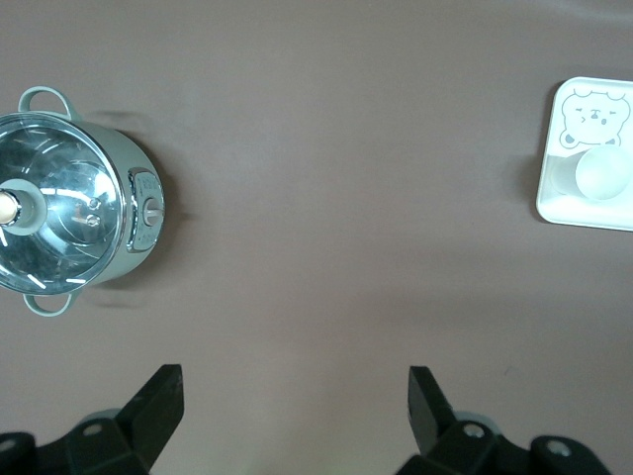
> What is the depth value of the spot at pixel <286, 56>? Roughly is fine. Write numbers in words.
fifty-nine centimetres
> Judging from the image, how far is the spot at pixel <26, 239> from the spot at pixel <132, 444>? Roughly is fine. Write numbers in words.
fifty-seven centimetres
> How far does the spot at pixel <103, 18> lie from the point of view of this shot? Roughly is fine. Write numbers in words.
sixty centimetres
> Distance of the spot at pixel <103, 18> relative to the spot at pixel <286, 56>? Roughly is fine. Write numbers in words.
twenty-nine centimetres
> How far from the camera would you say the spot at pixel <132, 444> is? Roughly is fine. Write numbers in words.
eleven centimetres
